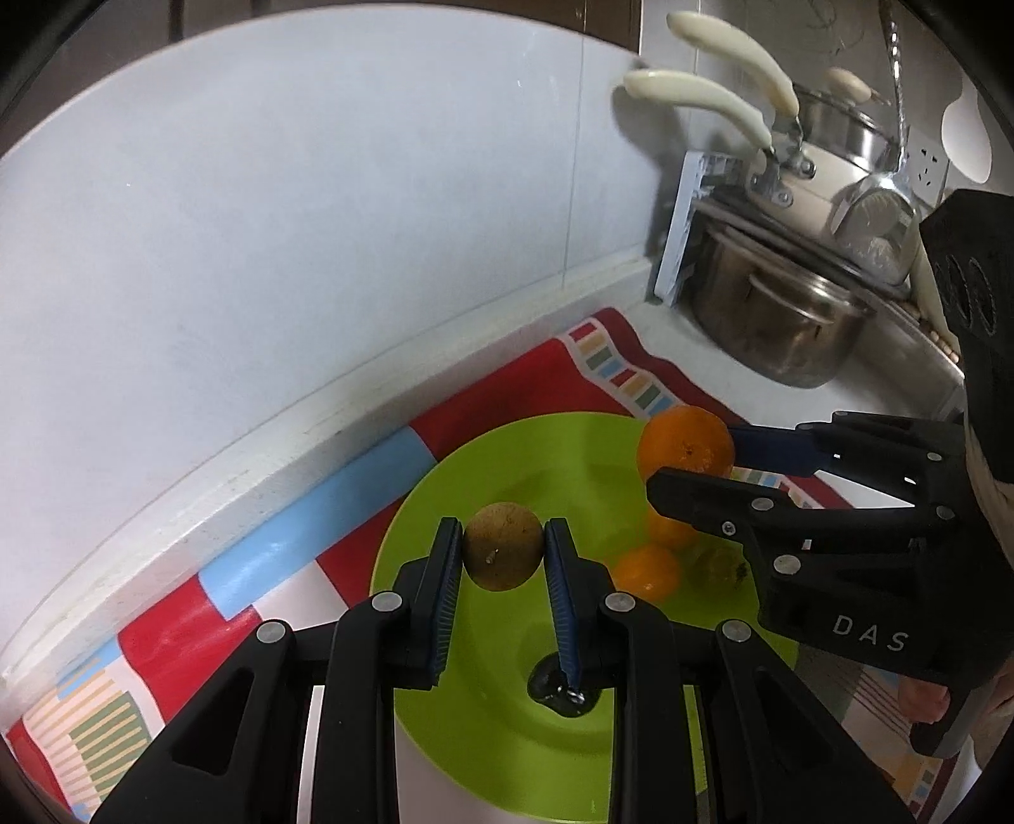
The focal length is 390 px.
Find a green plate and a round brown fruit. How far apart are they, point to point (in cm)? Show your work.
Green plate: pixel (507, 741), depth ≈ 12.5 cm
Round brown fruit: pixel (503, 553), depth ≈ 10.8 cm
Gap across the image ≈ 9.6 cm
Depth gap = 12.5 - 10.8 = 1.7 cm
Distance = √(gap across the image² + depth gap²) = √(9.6² + 1.7²) = 9.7 cm
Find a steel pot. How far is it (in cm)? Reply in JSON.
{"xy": [780, 323], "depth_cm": 26.0}
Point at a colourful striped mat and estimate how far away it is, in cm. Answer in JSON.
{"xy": [210, 627], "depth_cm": 14.7}
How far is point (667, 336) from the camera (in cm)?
33.5
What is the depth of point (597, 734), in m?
0.130
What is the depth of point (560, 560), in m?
0.099
